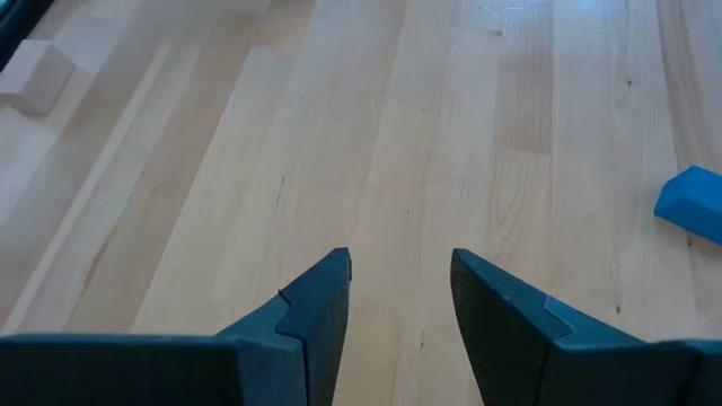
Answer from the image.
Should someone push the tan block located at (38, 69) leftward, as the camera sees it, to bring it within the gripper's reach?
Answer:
no
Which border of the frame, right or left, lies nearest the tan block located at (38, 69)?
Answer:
left
